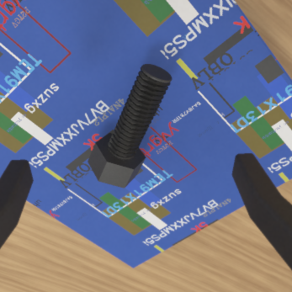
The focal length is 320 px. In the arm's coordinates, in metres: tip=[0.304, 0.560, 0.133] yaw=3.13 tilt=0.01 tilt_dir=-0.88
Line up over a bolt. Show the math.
Bolt: pixel (129, 129)
Spot straight below the gripper: (131, 110)
Gap right in the picture ≈ -0.001 m
Gap up in the picture ≈ -0.009 m
Picture right, in the arm's axes = (cos(yaw), sin(yaw)) = (cos(3.13), sin(3.13)) = (-1.000, 0.012)
Picture up, in the arm's axes = (-sin(yaw), cos(yaw)) = (-0.012, -1.000)
Move = gap right × picture right + gap up × picture up = -0.001 × (-1.000, 0.012) + (-0.009) × (-0.012, -1.000) = (0.001, 0.009) m
Goal = tip + move = (0.304, 0.560) + (0.001, 0.009) = (0.305, 0.569) m
Length of the move = √(0.001² + 0.009²) = 0.009 m
Lined up before moving (within 0.02 m)? 0.009 < 0.02, so yes
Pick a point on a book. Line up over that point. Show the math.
Book: pixel (67, 57)
Spot straight below the gripper: (131, 110)
Gap right in the picture ≈ -0.031 m
Gap up in the picture ≈ 0.022 m
Picture right, in the arm's axes = (cos(yaw), sin(yaw)) = (cos(3.13), sin(3.13)) = (-1.000, 0.012)
Picture up, in the arm's axes = (-sin(yaw), cos(yaw)) = (-0.012, -1.000)
Move = gap right × picture right + gap up × picture up = -0.031 × (-1.000, 0.012) + 0.022 × (-0.012, -1.000) = (0.031, -0.022) m
Goal = tip + move = (0.304, 0.560) + (0.031, -0.022) = (0.335, 0.538) m
Length of the move = √(0.031² + (-0.022)²) = 0.038 m
Lined up before moving (within 0.02 m)? 0.038 ≥ 0.02, so no
